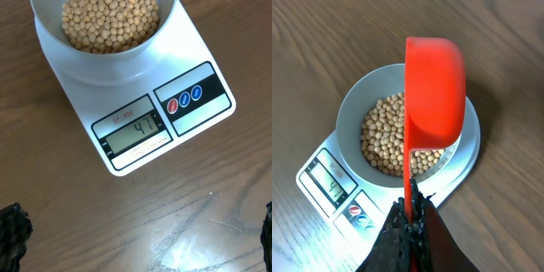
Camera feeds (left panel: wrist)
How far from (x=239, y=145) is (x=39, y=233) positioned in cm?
23.5

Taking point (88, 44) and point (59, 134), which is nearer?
point (88, 44)

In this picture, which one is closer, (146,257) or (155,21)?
(155,21)

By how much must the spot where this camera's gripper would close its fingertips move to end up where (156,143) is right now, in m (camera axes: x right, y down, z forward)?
(0.017, -0.026, 0.157)

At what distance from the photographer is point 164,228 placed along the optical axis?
260 mm

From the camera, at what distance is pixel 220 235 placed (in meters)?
0.258

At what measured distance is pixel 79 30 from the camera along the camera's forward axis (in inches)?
8.95

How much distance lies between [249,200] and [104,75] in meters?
0.200

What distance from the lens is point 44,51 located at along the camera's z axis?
0.760 feet

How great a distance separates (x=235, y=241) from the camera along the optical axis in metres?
0.257

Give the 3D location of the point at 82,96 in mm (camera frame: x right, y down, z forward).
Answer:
(-54, -40, 250)

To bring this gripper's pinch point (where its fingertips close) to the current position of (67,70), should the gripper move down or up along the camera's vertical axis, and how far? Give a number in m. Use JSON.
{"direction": "up", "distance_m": 0.094}

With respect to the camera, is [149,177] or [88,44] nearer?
[88,44]

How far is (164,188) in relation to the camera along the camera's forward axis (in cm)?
26.3

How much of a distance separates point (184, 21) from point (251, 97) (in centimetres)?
11.1

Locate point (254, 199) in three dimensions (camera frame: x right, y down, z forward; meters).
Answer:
(0.129, 0.069, 0.260)

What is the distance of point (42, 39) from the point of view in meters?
0.229

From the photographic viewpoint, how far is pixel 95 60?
21.6 cm

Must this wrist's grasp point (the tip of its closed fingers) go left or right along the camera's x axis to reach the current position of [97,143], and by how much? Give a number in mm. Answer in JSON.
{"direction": "left", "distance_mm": 42}

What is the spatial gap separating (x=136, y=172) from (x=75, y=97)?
10.0 centimetres

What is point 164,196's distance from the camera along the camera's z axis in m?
0.263

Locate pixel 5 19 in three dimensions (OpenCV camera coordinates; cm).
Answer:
(-14.7, -13.1, 28.2)

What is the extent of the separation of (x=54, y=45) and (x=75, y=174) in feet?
0.426

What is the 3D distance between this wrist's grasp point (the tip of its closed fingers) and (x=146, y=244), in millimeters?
183

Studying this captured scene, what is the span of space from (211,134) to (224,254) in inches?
5.06
